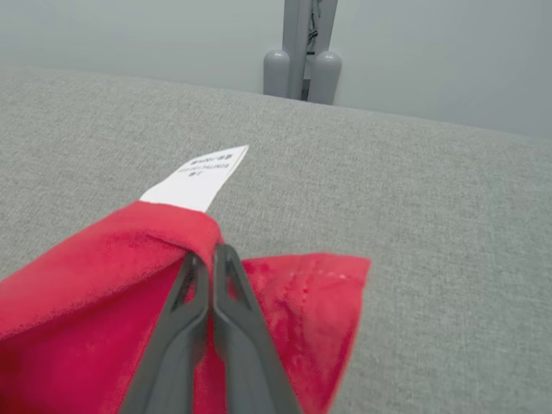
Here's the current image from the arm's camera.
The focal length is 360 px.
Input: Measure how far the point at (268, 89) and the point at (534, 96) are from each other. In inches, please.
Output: Best guess: 13.9 in.
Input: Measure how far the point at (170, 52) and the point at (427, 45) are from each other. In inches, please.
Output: Best guess: 14.1 in.
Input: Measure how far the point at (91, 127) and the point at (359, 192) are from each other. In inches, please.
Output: Best guess: 7.6 in.
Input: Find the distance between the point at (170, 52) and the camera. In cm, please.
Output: The depth is 54.7 cm.
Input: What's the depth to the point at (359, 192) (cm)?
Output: I'd say 22.1 cm.
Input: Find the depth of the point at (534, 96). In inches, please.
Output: Roughly 21.0 in.
